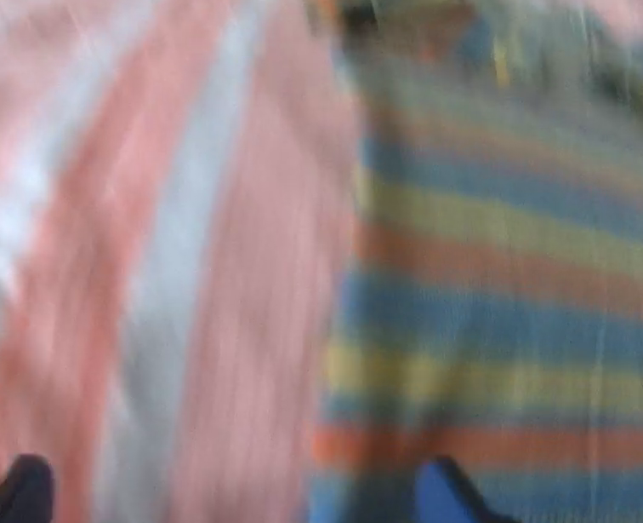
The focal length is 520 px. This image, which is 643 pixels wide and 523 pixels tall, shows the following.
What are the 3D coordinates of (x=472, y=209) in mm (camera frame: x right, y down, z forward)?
(76, -27, 257)

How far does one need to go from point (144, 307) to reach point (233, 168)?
85 mm

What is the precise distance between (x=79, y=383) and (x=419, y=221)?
165 millimetres

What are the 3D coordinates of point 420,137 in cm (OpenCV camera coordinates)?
(5.6, -6.9, 28.3)

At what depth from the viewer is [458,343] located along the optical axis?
0.691ft

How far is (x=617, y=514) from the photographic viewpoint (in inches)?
7.12

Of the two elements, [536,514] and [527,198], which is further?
[527,198]

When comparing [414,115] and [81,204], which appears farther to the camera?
[414,115]

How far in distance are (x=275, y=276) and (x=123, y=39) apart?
211mm

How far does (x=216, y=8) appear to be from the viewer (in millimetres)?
350

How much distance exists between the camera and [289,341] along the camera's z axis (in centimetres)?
19.9

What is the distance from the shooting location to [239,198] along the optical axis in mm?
235

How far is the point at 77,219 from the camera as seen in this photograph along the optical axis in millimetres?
214

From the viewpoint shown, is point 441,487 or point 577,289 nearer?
point 441,487

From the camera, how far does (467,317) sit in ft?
0.717

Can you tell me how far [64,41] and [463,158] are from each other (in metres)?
0.264

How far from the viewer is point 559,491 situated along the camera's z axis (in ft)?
0.600

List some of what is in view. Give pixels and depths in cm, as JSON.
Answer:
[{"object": "striped garment", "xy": [569, 301], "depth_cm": 23.6}, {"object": "bed", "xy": [86, 140], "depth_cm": 24.5}]
